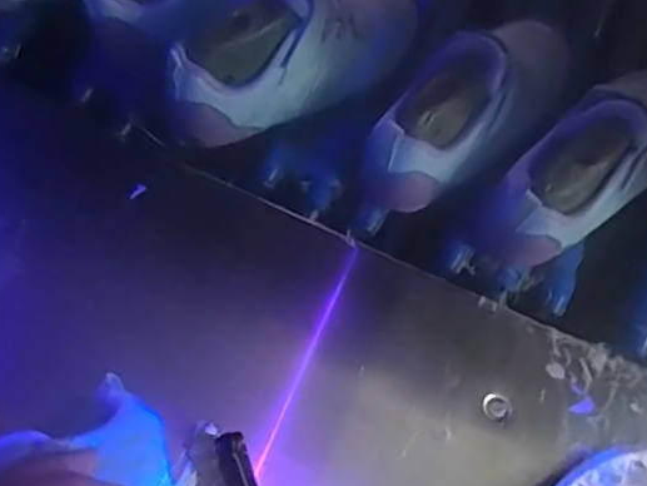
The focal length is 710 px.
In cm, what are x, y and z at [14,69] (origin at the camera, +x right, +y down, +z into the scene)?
(-21.5, -11.8, 49.9)

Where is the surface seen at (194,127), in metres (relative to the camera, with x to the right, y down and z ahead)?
(-0.085, -0.074, 0.472)

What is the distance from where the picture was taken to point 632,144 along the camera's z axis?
458mm

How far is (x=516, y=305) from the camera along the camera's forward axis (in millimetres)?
497

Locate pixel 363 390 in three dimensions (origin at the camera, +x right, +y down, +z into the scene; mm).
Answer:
(23, 87, 414)

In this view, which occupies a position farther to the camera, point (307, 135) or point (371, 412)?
point (307, 135)

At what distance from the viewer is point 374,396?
413 millimetres

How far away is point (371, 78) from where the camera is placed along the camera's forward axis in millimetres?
515

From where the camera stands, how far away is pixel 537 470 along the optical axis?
0.408 meters

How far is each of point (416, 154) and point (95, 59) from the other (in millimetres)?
230

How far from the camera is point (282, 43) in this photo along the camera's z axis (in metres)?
0.454

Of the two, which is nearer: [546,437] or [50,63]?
[546,437]

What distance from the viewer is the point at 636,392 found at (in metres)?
0.441

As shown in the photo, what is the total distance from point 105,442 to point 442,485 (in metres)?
0.193

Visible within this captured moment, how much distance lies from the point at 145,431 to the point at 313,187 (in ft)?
0.755

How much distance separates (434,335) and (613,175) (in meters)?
0.153

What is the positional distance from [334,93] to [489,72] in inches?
4.17

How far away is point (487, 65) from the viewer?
450mm

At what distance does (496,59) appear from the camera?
1.483 feet

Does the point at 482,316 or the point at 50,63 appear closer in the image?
the point at 482,316

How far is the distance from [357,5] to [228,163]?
13.7cm
